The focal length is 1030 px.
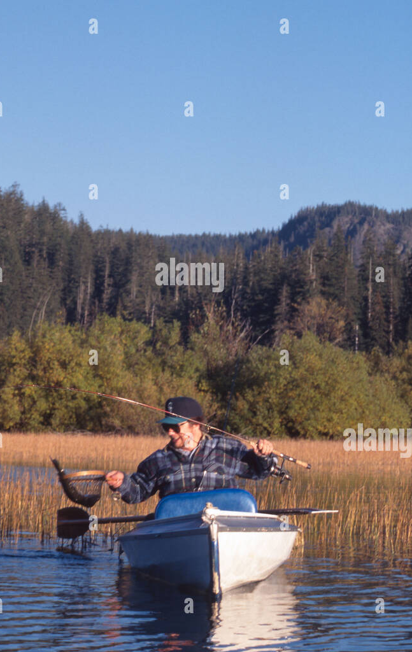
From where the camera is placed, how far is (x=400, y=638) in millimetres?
10451

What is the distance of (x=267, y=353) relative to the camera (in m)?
56.9

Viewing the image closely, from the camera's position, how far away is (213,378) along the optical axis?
2393 inches

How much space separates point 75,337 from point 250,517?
167 feet

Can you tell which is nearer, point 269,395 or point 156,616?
point 156,616

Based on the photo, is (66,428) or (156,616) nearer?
(156,616)

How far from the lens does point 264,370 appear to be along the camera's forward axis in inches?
2163

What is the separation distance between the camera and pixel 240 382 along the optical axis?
56.9m

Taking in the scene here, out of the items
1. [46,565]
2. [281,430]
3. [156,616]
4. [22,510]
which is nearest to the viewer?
[156,616]

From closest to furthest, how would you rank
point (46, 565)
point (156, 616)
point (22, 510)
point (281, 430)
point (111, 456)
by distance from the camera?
point (156, 616) → point (46, 565) → point (22, 510) → point (111, 456) → point (281, 430)

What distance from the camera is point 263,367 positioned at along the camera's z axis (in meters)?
55.1

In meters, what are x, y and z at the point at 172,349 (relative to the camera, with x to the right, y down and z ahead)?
(-2.01, 1.45, 62.24)

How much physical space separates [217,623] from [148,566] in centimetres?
203

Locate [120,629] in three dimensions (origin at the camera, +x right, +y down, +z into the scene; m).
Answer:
(-0.89, 3.16, 10.73)

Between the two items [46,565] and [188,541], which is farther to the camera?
[46,565]

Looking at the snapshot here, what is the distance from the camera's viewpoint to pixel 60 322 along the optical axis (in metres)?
62.8

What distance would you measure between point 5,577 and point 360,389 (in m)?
42.0

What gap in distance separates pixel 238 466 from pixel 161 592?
1834mm

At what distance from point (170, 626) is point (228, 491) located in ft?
6.97

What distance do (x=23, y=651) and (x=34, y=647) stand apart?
0.51ft

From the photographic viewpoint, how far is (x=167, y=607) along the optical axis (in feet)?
39.3

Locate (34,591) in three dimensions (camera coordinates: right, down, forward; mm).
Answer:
(-2097, 3254, 12584)

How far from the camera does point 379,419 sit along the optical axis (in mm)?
55049
